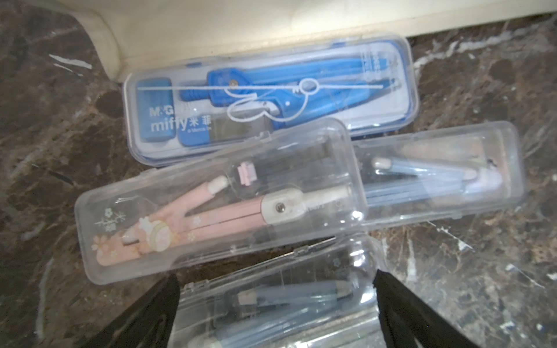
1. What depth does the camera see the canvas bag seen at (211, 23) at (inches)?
Approximately 3.9 inches.
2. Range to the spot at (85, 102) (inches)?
Its depth is about 4.6 inches.
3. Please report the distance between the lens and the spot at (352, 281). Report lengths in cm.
That's 10.7 centimetres.
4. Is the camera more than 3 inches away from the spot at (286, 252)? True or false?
true
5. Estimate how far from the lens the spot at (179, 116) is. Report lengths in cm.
Approximately 10.3 centimetres.
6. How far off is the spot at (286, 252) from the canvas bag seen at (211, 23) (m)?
Looks like 0.122 metres.
